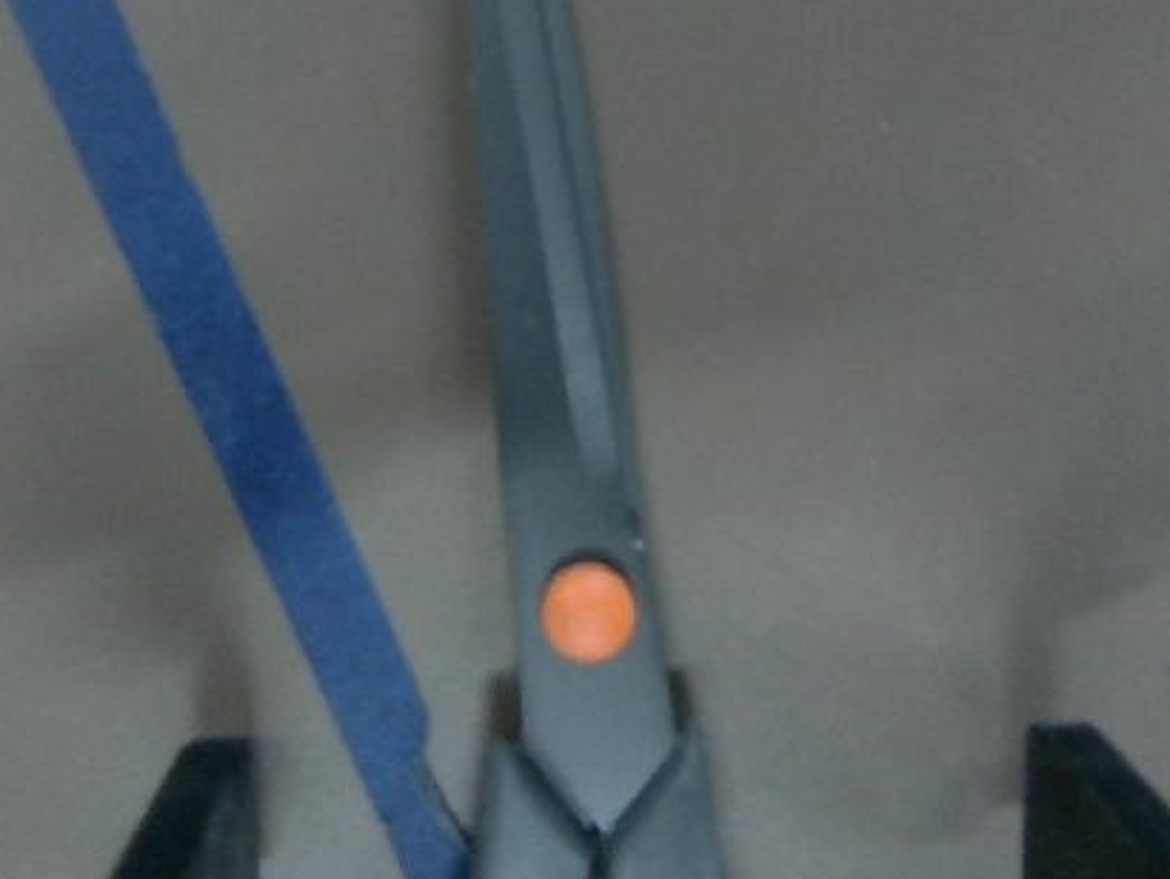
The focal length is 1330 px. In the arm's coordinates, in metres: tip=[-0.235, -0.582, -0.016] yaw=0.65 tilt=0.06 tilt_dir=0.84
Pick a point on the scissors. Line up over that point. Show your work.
Scissors: pixel (594, 866)
Spot straight below the gripper: (632, 764)
Error right in the picture ≈ -0.006 m
Error up in the picture ≈ -0.002 m
Picture right, in the arm's axes = (cos(yaw), sin(yaw)) = (cos(0.65), sin(0.65)) = (0.796, 0.605)
Picture up, in the arm's axes = (-sin(yaw), cos(yaw)) = (-0.605, 0.796)
Move = error right × picture right + error up × picture up = -0.006 × (0.796, 0.605) + (-0.002) × (-0.605, 0.796) = (-0.004, -0.005) m
New position = tip + move = (-0.235, -0.582) + (-0.004, -0.005) = (-0.239, -0.587) m
Distance to move = √((-0.004)² + (-0.005)²) = 0.006 m
Already lined up (within 0.02 m)? 0.006 < 0.02, so yes
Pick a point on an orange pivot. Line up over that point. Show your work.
Orange pivot: pixel (589, 597)
Spot straight below the gripper: (632, 764)
Error right in the picture ≈ -0.006 m
Error up in the picture ≈ 0.027 m
Picture right, in the arm's axes = (cos(yaw), sin(yaw)) = (cos(0.65), sin(0.65)) = (0.796, 0.605)
Picture up, in the arm's axes = (-sin(yaw), cos(yaw)) = (-0.605, 0.796)
Move = error right × picture right + error up × picture up = -0.006 × (0.796, 0.605) + 0.027 × (-0.605, 0.796) = (-0.021, 0.018) m
New position = tip + move = (-0.235, -0.582) + (-0.021, 0.018) = (-0.256, -0.564) m
Distance to move = √((-0.021)² + 0.018²) = 0.028 m
Already lined up (within 0.02 m)? 0.028 ≥ 0.02, so no
